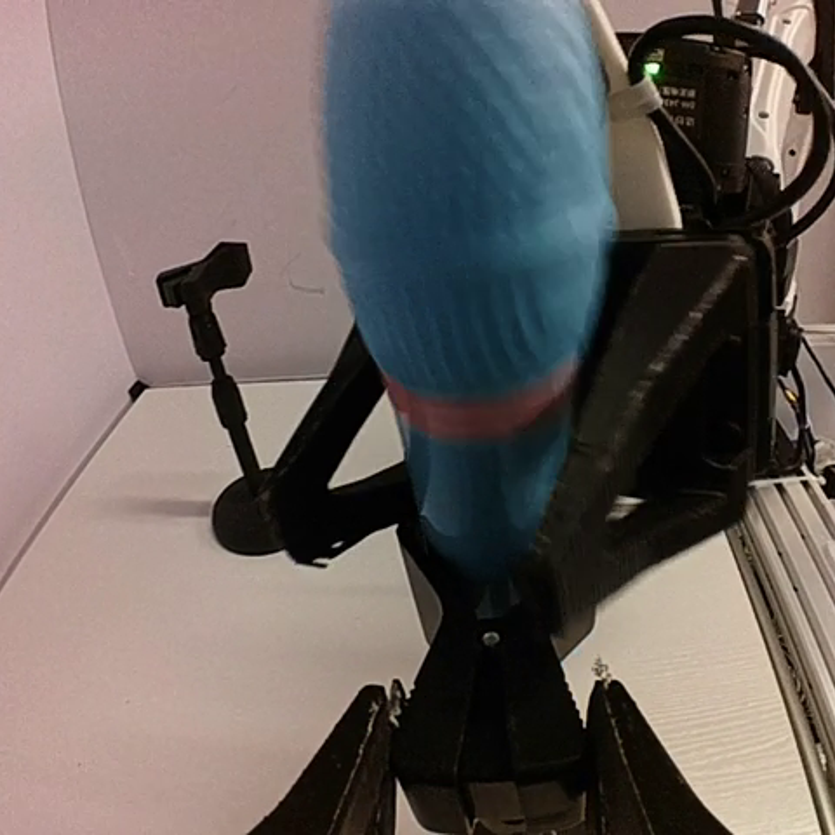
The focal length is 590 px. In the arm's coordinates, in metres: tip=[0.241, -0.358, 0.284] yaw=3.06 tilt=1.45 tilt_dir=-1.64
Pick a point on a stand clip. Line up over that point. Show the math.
Stand clip: pixel (482, 748)
Where the gripper would land: (489, 713)
Gap right in the picture ≈ 0.000 m
Gap up in the picture ≈ -0.008 m
Picture right, in the arm's axes = (cos(yaw), sin(yaw)) = (cos(3.06), sin(3.06)) = (-0.997, 0.082)
Picture up, in the arm's axes = (-sin(yaw), cos(yaw)) = (-0.082, -0.997)
Move = gap right × picture right + gap up × picture up = 0.000 × (-0.997, 0.082) + (-0.008) × (-0.082, -0.997) = (0.001, 0.008) m
New position = tip + move = (0.241, -0.358) + (0.001, 0.008) = (0.242, -0.350) m
Length of the move = √(0.001² + 0.008²) = 0.008 m
Lined up before moving (within 0.02 m)? 0.008 < 0.02, so yes
